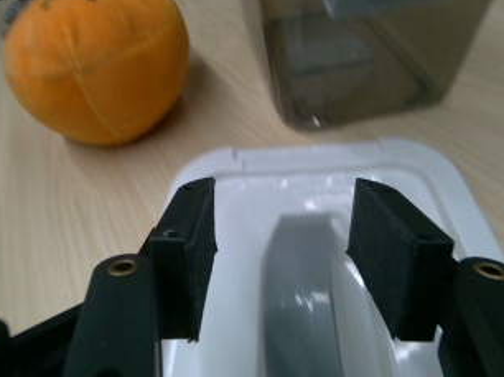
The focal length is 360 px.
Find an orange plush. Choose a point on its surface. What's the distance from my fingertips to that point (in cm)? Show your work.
Where the fingertips would meet: pixel (276, 200), depth ≈ 11.2 cm
Orange plush: pixel (96, 40), depth ≈ 20.2 cm
Forward = object depth - fingertip depth = 20.2 - 11.2 = 9.0 cm
Right of the fingertips ≈ -9.5 cm
Down from the fingertips ≈ -8.5 cm
Straight-line distance = √(forward² + right² + down²) = √(9.0² + (-9.5)² + (-8.5)²) = 15.6 cm
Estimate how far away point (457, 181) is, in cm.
20.7
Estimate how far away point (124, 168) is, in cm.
25.2
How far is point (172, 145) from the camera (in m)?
0.262
